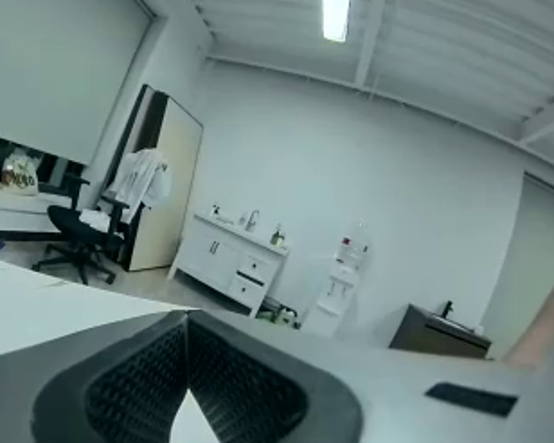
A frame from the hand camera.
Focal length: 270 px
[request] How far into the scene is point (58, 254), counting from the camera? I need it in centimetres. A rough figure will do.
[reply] 197 centimetres.
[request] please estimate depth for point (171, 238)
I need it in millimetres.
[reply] 3241 millimetres.
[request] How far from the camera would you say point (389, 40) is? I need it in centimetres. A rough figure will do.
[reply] 245 centimetres.
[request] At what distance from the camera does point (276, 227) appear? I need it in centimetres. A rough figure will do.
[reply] 337 centimetres.
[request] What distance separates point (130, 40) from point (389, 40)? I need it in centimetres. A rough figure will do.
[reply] 275 centimetres.
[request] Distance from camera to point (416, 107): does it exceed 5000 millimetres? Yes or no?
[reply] No.
